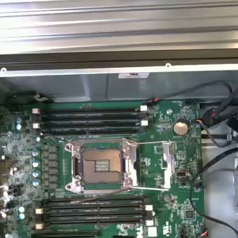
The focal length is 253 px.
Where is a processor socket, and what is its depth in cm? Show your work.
Location: (100, 163)
Edges: (72, 166), (133, 165)
Size in pixels = sqrt((133 - 72)**2 + (166 - 165)**2) = 61 px
Real size ~ 8.6 cm
Depth = focal length * real size / size in pixels = 253 * 8.6 / 61 = 35.7 cm
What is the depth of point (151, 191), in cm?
35.5
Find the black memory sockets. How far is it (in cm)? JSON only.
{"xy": [91, 210], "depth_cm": 35.2}
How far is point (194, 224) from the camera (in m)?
0.353
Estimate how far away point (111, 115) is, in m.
0.357
